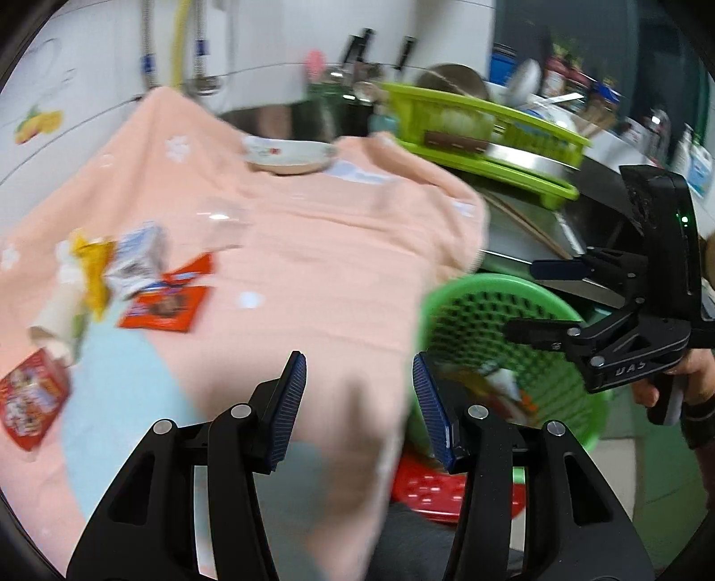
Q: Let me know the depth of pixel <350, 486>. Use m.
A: 0.145 m
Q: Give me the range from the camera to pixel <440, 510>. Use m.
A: 0.328 m
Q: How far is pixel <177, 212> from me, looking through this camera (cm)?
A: 35.7 cm
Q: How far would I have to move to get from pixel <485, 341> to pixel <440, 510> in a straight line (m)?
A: 0.297 m
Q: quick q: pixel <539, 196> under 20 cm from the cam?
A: no
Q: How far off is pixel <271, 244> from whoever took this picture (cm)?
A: 30.8 cm
